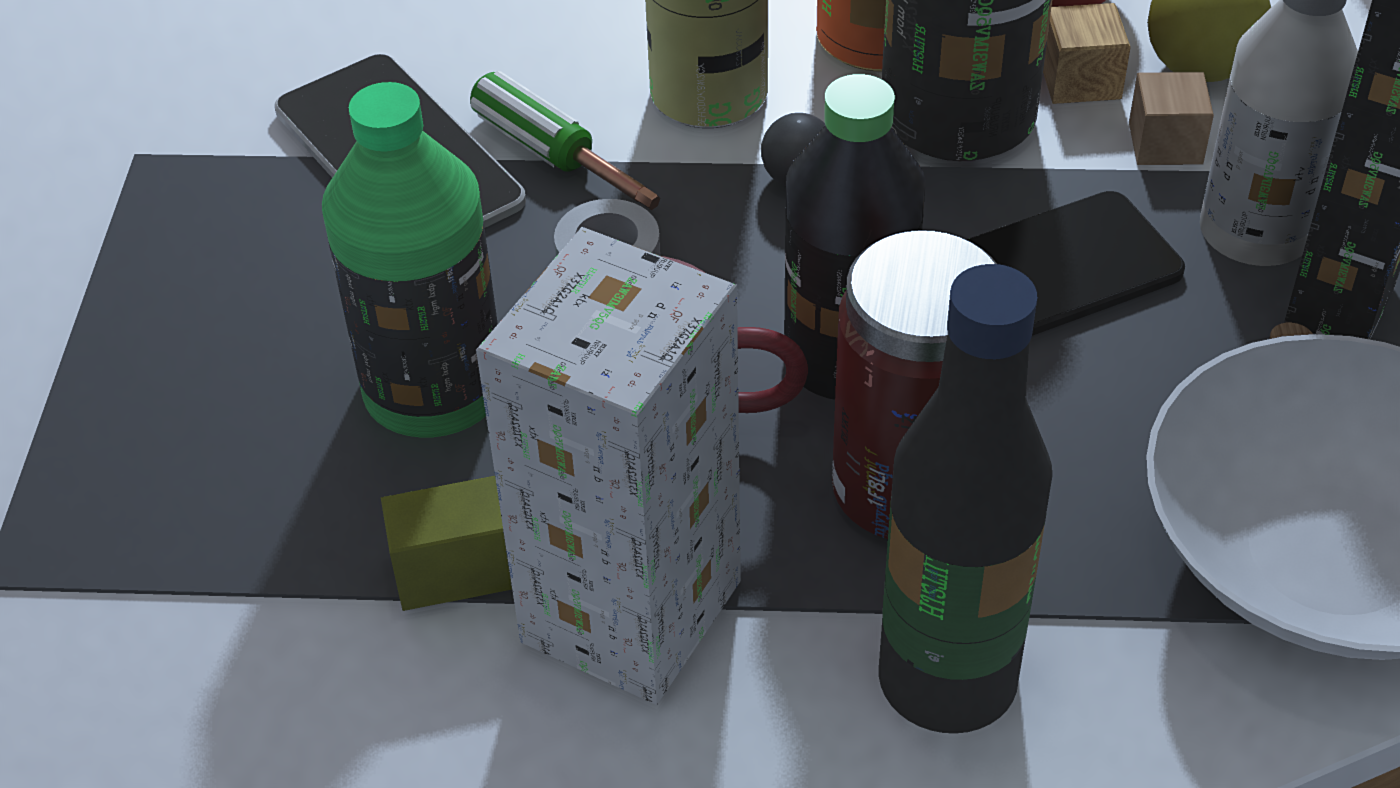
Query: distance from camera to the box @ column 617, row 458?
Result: 0.751 metres
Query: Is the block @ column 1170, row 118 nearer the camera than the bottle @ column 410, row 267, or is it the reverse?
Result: The bottle
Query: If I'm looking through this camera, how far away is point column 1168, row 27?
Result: 1.102 metres
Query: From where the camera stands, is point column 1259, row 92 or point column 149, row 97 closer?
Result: Point column 1259, row 92
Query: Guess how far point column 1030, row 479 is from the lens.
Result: 0.752 metres
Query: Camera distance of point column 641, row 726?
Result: 0.861 metres
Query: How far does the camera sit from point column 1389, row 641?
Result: 0.864 metres
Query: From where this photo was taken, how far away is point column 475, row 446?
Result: 0.965 metres
